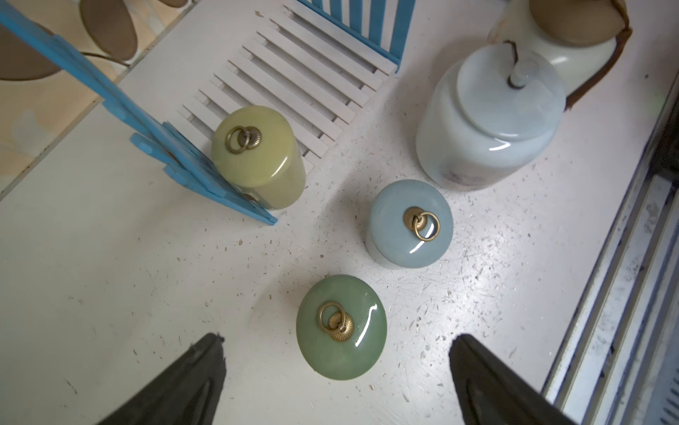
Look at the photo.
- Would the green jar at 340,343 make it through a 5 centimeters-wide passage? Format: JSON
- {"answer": false}
